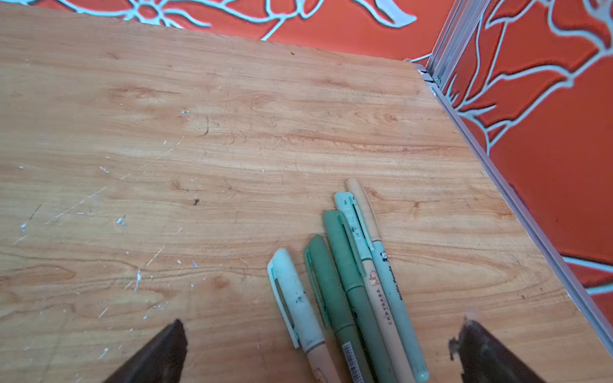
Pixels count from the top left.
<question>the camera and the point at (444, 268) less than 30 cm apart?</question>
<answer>Yes.</answer>
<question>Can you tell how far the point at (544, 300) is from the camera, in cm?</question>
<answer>21.1 cm.</answer>
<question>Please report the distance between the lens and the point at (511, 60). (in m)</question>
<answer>0.358 m.</answer>
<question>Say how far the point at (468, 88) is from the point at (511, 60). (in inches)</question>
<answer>3.2 in.</answer>
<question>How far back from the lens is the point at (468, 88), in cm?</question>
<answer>43.7 cm.</answer>
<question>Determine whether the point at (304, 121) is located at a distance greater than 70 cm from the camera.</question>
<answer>No.</answer>
